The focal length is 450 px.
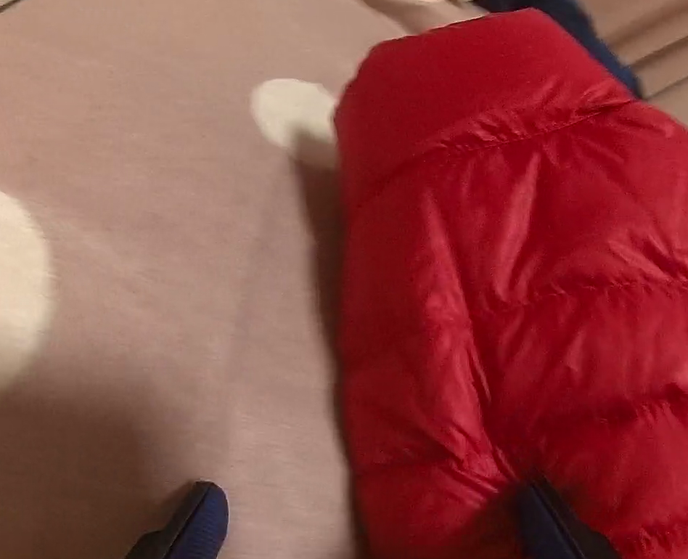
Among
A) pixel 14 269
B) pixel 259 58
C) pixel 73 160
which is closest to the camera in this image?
pixel 14 269

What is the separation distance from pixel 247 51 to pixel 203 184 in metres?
0.096

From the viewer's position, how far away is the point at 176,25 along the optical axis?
6.94 inches

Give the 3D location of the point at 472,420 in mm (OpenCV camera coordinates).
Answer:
(35, 37, 112)

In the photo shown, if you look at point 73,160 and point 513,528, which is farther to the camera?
point 73,160

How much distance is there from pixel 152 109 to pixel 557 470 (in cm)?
17.5

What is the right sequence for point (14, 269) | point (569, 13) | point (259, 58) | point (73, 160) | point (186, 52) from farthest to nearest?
point (569, 13), point (259, 58), point (186, 52), point (73, 160), point (14, 269)

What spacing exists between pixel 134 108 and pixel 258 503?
5.47 inches

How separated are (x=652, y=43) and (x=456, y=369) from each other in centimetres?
148.8

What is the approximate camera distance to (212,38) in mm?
188

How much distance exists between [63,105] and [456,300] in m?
0.143

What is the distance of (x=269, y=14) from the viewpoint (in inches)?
9.29

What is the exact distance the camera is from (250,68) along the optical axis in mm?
195

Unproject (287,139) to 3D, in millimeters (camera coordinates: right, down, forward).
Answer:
(-25, -62, 190)

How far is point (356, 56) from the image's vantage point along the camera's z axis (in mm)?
282

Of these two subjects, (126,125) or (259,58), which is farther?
(259,58)

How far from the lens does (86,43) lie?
5.41 inches

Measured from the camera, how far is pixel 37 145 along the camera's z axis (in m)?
0.110

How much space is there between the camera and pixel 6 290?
92mm

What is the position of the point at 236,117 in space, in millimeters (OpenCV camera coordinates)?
(-44, -68, 174)

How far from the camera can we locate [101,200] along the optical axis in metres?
0.120

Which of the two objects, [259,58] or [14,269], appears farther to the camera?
[259,58]

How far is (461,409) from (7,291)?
125mm
